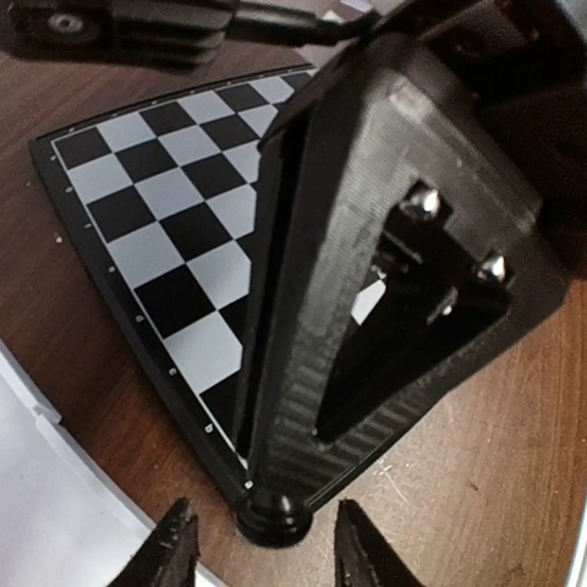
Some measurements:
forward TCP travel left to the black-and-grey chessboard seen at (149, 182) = 17.9 centimeters
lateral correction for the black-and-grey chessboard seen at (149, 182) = left
